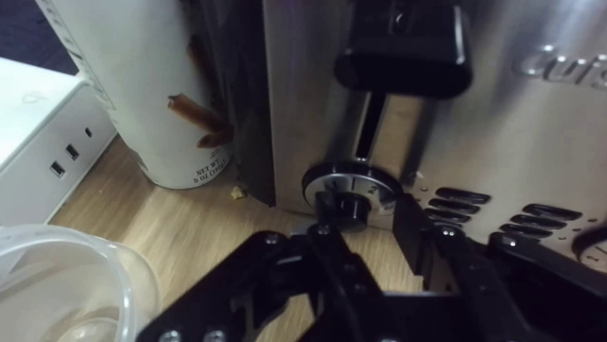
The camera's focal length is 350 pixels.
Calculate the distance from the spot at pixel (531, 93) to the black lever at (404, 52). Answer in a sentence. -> The distance is about 5.7 cm.
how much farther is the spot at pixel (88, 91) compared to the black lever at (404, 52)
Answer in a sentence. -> It's 13.1 cm farther away.
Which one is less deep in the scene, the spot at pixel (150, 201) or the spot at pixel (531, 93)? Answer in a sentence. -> I'd say the spot at pixel (531, 93).
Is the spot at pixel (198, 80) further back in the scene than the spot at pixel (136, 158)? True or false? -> False.
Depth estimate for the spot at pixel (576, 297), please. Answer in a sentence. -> The spot at pixel (576, 297) sits about 9.7 cm away.
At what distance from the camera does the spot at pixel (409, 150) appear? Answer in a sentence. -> Its depth is about 14.4 cm.
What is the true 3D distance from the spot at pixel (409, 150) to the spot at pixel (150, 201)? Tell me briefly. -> roughly 16.7 cm
